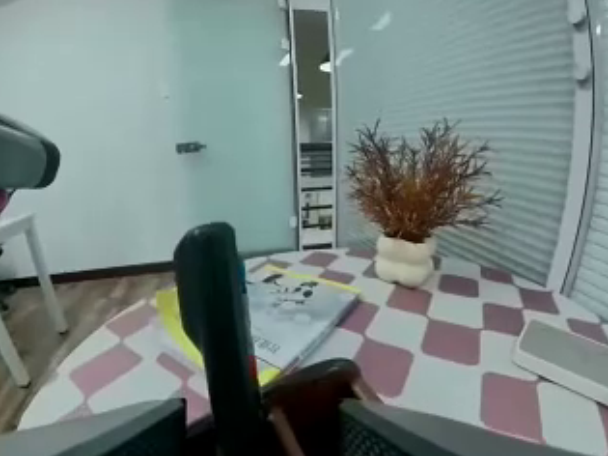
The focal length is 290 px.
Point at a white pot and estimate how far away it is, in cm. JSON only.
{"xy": [404, 261], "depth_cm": 45.5}
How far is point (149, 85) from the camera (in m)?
1.886
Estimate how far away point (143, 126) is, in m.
1.981
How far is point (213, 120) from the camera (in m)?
2.036
